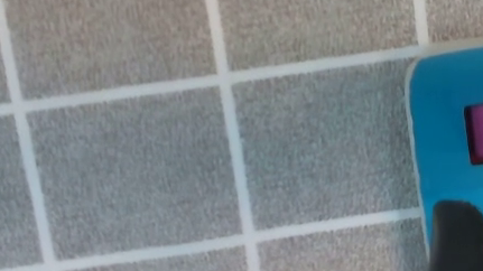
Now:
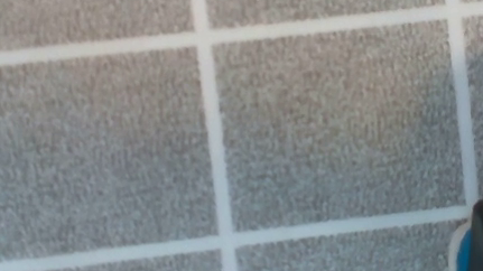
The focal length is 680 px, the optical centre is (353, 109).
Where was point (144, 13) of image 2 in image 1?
out of view
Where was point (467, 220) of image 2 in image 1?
[418, 56]
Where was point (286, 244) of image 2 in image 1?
[271, 81]
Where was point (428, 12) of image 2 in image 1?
out of view
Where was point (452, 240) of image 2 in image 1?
[407, 73]
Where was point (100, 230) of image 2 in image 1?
[117, 72]
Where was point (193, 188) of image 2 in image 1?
[191, 36]
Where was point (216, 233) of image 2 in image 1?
[213, 73]
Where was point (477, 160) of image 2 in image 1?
[427, 7]
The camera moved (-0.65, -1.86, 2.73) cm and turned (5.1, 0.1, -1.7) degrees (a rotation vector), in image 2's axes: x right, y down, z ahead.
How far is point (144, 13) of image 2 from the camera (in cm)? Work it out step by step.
Same point in image 1: out of view, so can't triangulate
Estimated depth: about 12.6 cm
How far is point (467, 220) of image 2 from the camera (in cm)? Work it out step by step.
Same point in image 1: (418, 56)
Lens distortion: small
Without the rotation = (418, 56) rotated by (-5.1, -0.1, 1.7) degrees = (417, 119)
Parallax in y = 119 - 220 = -101 px
Pixels from centre = 119 - 109 = 10 px
Depth = (focal length * move down - pixels from centre * move ahead) / parallax = (680 * (-1.86) - 10 * 2.73) / (-101) = (-1264.8 - 27.3) / (-101) = -1292.1 / (-101) = 12.8 cm
